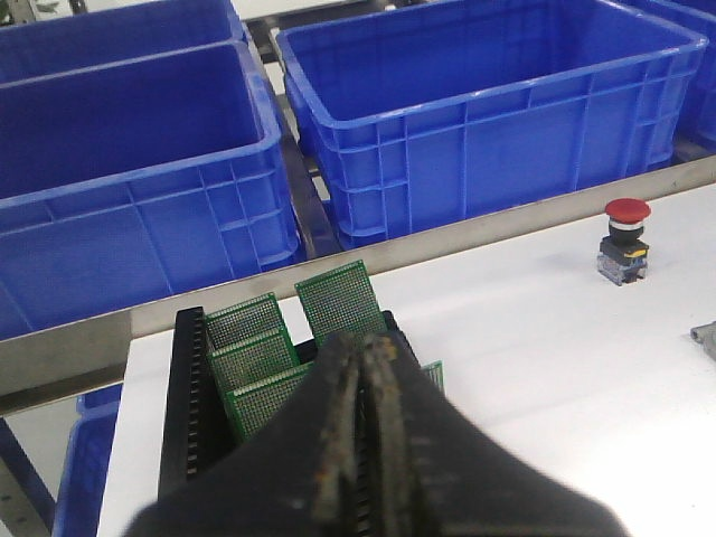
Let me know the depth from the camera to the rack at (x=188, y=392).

Maybe 35.8cm.

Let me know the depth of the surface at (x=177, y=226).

Maybe 53.2cm.

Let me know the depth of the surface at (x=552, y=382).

Maybe 44.4cm.

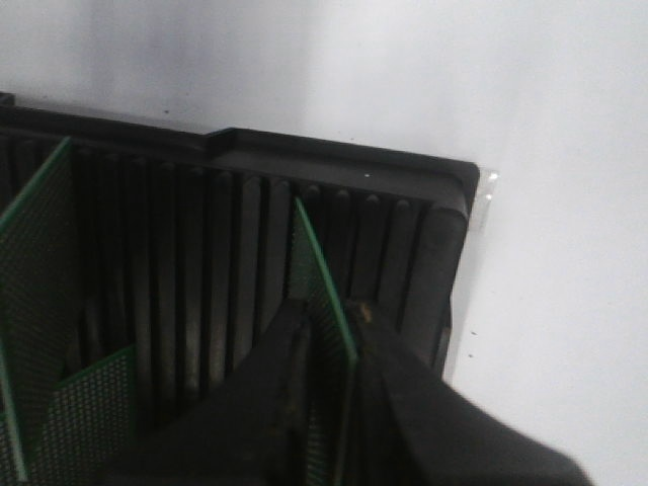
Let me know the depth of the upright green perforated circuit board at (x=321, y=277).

Maybe 12.0cm.

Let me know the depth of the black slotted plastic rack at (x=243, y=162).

Maybe 15.6cm.

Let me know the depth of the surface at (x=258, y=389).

Maybe 7.9cm.

